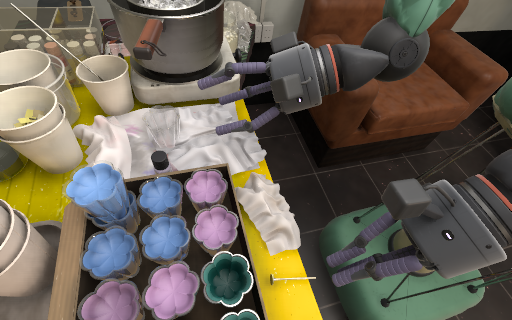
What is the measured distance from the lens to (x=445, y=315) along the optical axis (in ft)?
2.836

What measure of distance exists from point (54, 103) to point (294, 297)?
37.3 cm

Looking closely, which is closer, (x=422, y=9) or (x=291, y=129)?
(x=422, y=9)

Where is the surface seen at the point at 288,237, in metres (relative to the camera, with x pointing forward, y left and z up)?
(0.339, -0.043, -0.104)

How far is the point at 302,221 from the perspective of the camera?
1.209m

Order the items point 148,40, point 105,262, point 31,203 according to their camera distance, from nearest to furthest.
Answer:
point 105,262 → point 148,40 → point 31,203

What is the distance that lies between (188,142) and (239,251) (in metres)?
0.195

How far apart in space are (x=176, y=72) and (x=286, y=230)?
0.310 meters

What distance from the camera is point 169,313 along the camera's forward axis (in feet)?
0.772

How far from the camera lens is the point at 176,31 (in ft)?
1.201

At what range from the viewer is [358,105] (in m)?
1.006

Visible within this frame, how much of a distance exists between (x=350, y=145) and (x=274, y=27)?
27.87 inches

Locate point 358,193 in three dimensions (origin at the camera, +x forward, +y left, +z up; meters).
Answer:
(1.338, -0.541, -0.177)

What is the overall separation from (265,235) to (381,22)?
30.0cm

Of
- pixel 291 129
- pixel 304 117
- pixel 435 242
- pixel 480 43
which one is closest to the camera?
pixel 435 242

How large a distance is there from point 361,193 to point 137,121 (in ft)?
3.952

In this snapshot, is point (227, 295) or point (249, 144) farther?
point (249, 144)

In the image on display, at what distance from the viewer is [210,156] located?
391mm

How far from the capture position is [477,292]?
2.958 ft

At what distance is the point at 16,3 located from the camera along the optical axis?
0.945 metres

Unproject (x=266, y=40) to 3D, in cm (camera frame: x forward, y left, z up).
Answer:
(129.0, -5.3, 60.8)

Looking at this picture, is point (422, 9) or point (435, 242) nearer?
point (435, 242)

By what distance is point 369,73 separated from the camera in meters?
0.302
